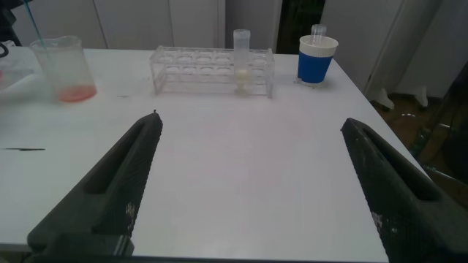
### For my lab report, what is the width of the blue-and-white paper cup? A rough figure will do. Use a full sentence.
Edge to edge, the blue-and-white paper cup spans 6 centimetres.

